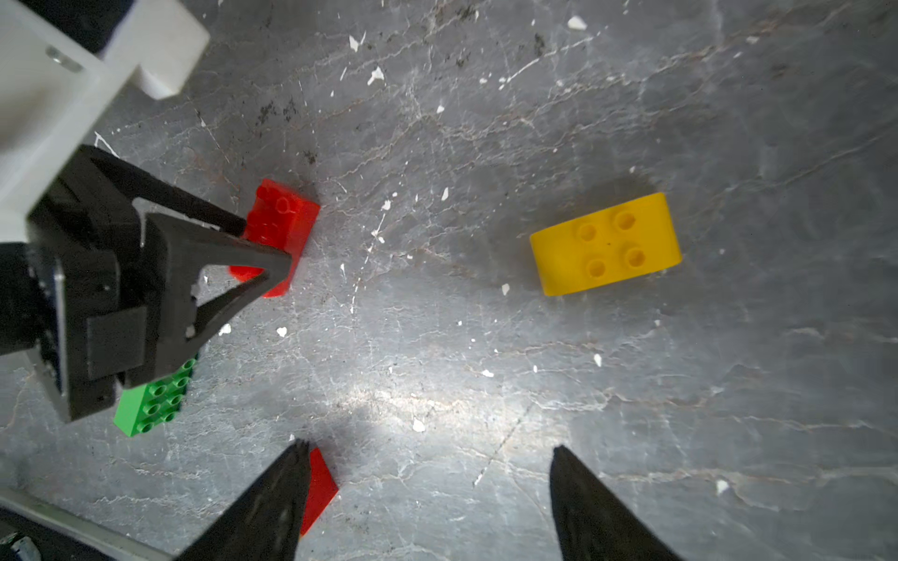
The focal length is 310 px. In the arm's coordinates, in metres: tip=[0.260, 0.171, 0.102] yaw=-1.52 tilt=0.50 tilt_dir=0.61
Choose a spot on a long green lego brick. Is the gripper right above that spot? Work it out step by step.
Long green lego brick: at (151, 402)
Spot straight below the gripper: (479, 367)
Gap right in the image ≈ -0.232 m
Gap up in the image ≈ -0.039 m
Image right, in the arm's axes = (cos(yaw), sin(yaw)) = (cos(-1.52), sin(-1.52)) = (0.051, -0.999)
Image up, in the arm's axes = (-sin(yaw), cos(yaw)) = (0.999, 0.051)
Move = gap right × image right + gap up × image up = -0.232 × (0.051, -0.999) + (-0.039) × (0.999, 0.051) = (-0.051, 0.230) m
Goal = tip + move = (0.260, 0.171) + (-0.051, 0.230) = (0.209, 0.401) m
Distance to move = √((-0.051)² + 0.230²) = 0.236 m
Lined up (within 0.02 m)? 0.236 ≥ 0.02, so no
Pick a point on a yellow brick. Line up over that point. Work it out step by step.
Yellow brick: at (615, 244)
Spot straight below the gripper: (479, 367)
Gap right in the image ≈ 0.064 m
Gap up in the image ≈ 0.065 m
Image right, in the arm's axes = (cos(yaw), sin(yaw)) = (cos(-1.52), sin(-1.52)) = (0.051, -0.999)
Image up, in the arm's axes = (-sin(yaw), cos(yaw)) = (0.999, 0.051)
Move = gap right × image right + gap up × image up = 0.064 × (0.051, -0.999) + 0.065 × (0.999, 0.051) = (0.068, -0.061) m
Goal = tip + move = (0.260, 0.171) + (0.068, -0.061) = (0.328, 0.110) m
Distance to move = √(0.068² + (-0.061)²) = 0.091 m
Lined up to begin with (within 0.02 m)? 0.091 ≥ 0.02, so no
